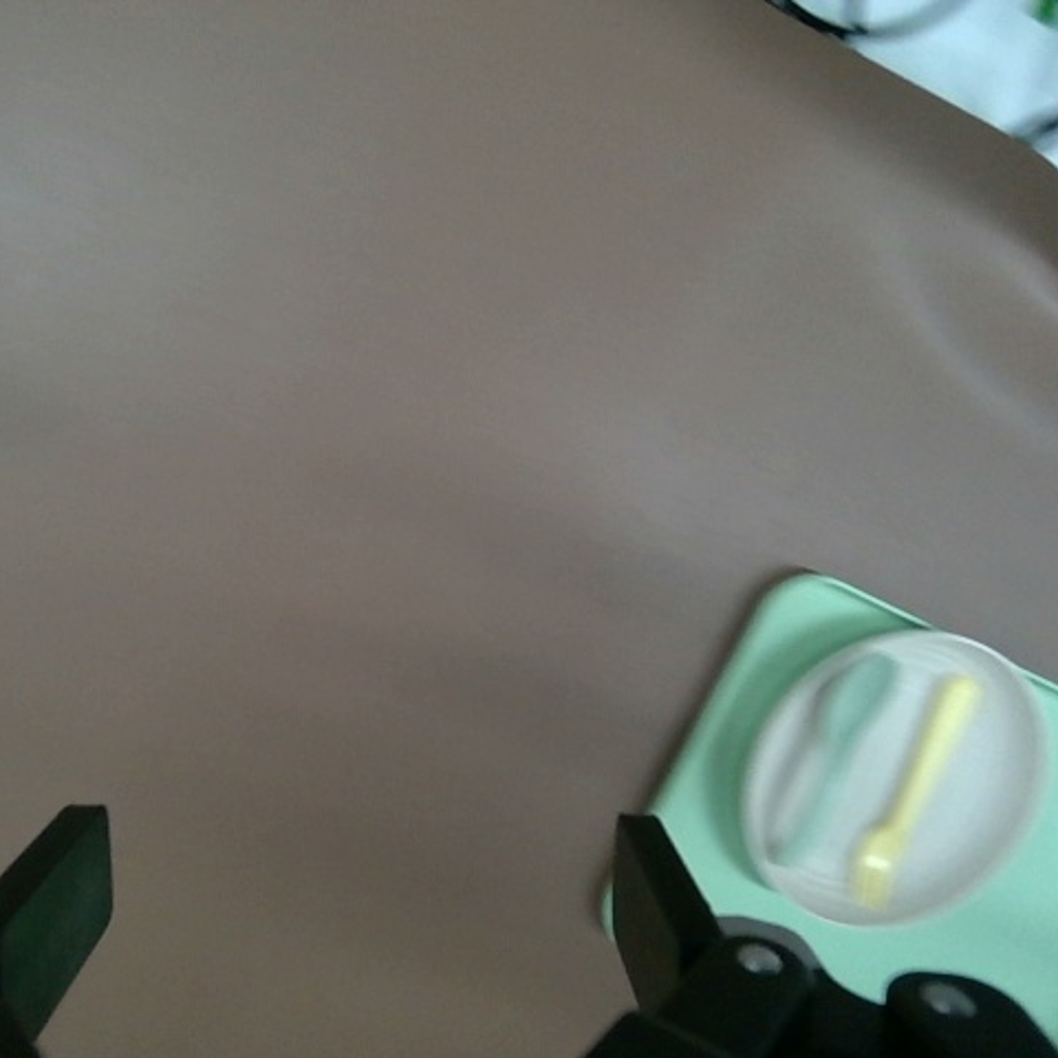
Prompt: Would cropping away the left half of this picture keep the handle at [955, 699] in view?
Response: Yes

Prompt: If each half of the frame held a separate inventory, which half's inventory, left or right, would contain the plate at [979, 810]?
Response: Right

